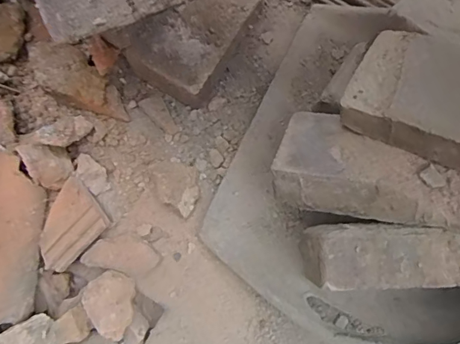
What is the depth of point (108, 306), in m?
0.50
